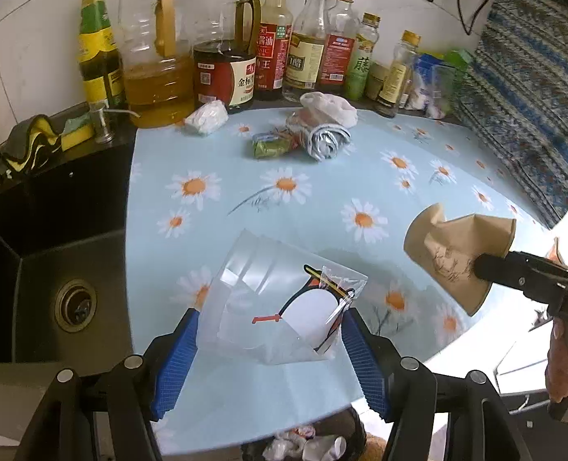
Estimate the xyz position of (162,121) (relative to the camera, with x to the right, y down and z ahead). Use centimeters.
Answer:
(-18.5, -17.3, 33.6)

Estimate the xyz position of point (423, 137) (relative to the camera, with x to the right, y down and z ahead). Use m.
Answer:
(0.289, -0.197, 0.447)

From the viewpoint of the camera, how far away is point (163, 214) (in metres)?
0.248

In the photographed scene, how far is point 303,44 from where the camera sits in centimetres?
33.5

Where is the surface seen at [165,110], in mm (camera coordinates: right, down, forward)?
(-178, -188, 329)

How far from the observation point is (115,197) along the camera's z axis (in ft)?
1.215

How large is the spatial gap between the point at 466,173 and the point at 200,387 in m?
0.549

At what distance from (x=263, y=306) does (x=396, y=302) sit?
0.606 ft

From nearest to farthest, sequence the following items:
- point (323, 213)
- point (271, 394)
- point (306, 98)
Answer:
point (271, 394) → point (323, 213) → point (306, 98)

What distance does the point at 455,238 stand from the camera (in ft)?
0.508

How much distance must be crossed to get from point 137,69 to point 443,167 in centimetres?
52.1

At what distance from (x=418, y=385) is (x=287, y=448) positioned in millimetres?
561

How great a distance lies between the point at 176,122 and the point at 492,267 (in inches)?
16.89

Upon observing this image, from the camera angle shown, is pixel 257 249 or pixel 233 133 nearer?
pixel 257 249

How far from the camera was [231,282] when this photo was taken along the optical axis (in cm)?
9.1

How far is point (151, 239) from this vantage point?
0.229 metres

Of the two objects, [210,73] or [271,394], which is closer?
[271,394]

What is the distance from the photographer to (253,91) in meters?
0.408

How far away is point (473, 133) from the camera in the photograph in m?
0.575

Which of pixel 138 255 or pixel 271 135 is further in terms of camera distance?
pixel 271 135

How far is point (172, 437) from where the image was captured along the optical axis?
134 mm

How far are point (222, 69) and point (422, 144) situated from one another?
1.247 ft

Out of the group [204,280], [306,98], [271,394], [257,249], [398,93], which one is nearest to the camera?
[257,249]
